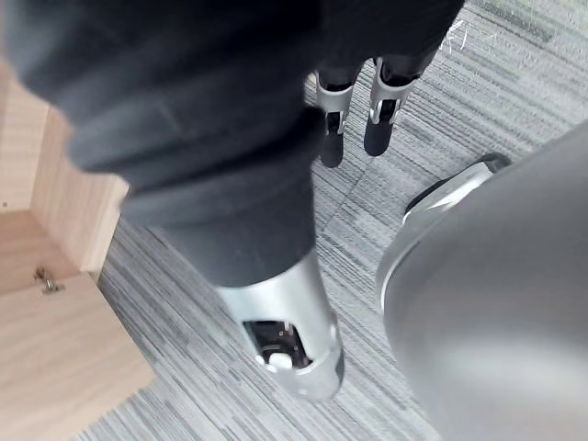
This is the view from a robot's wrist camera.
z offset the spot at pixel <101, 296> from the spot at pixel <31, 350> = 23.2 cm
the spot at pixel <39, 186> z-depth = 92.8 cm
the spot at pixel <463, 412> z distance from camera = 11.3 cm
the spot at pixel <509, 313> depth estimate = 9.7 cm
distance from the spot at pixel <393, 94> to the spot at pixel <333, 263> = 49.6 cm
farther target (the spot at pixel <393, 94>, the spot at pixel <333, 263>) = The spot at pixel <333, 263>
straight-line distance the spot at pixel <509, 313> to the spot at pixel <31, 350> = 103.2 cm
